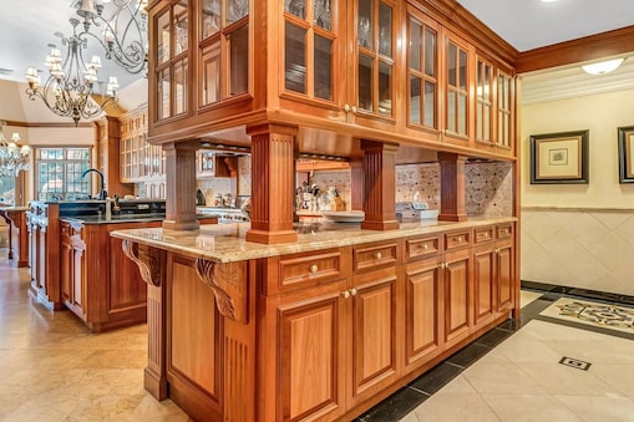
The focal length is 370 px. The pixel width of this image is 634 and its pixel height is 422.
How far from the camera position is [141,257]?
196cm

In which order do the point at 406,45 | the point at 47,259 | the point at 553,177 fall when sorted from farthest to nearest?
the point at 553,177, the point at 47,259, the point at 406,45

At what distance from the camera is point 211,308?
1.71 meters

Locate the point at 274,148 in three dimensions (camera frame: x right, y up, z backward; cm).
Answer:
(-17, 25, -150)

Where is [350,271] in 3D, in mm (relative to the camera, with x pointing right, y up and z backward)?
(156, -291, -1806)

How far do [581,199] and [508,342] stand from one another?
2346 mm

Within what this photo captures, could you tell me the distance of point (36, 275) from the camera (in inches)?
155

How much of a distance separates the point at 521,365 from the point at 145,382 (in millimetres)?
2447

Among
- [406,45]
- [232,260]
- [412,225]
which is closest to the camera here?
[232,260]

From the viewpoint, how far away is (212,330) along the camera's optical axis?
5.65 feet

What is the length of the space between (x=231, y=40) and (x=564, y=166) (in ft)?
14.3

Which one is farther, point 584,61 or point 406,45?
point 584,61

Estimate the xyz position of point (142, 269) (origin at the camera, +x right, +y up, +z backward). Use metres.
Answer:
(-0.95, -0.32, -1.99)

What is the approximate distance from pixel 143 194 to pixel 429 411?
792 centimetres

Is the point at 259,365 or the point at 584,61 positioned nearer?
the point at 259,365

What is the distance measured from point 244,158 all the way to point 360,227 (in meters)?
4.10

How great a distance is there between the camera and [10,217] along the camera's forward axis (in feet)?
18.8

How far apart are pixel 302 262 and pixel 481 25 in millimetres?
2327

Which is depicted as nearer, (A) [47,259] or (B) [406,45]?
(B) [406,45]

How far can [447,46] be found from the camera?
2.49 meters

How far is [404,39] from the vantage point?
2.10 m

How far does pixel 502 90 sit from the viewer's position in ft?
10.9

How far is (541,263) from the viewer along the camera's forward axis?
4.76m
